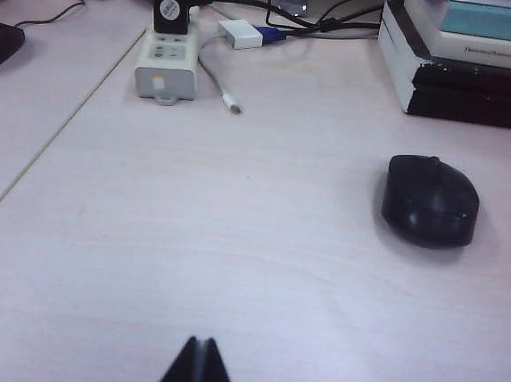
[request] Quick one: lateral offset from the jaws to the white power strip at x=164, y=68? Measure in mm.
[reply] left: 65 mm
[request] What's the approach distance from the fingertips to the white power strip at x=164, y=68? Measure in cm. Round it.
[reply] 32 cm
